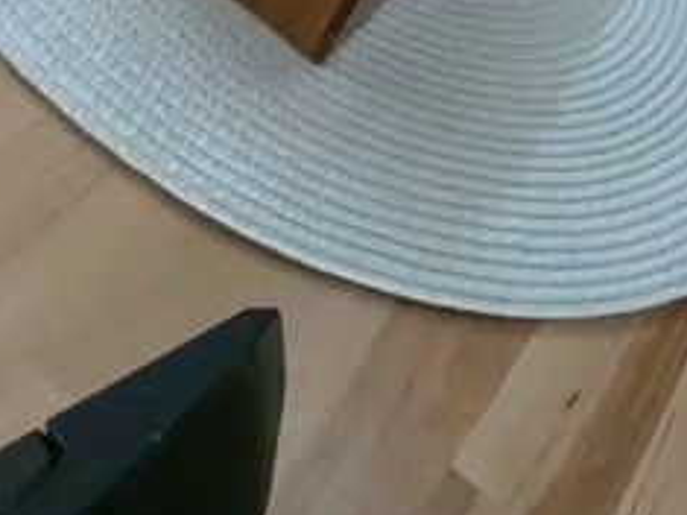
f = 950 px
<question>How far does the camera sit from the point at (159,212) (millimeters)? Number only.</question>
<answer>244</answer>
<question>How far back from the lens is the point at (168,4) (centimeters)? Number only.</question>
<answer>27.4</answer>
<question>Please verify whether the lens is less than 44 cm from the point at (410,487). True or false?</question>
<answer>true</answer>
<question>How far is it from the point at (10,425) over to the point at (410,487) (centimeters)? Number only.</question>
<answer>9.1</answer>
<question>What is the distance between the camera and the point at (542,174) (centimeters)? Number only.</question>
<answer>29.5</answer>
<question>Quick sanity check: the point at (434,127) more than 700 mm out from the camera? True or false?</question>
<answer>false</answer>
